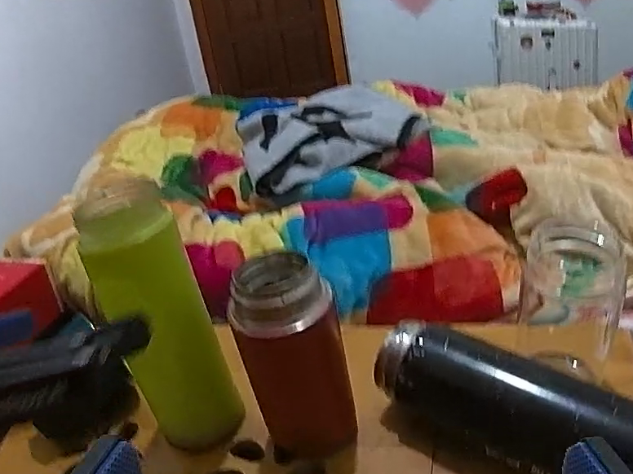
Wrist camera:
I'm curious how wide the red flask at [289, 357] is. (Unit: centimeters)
5.8 centimeters
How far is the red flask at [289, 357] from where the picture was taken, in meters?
0.269 meters
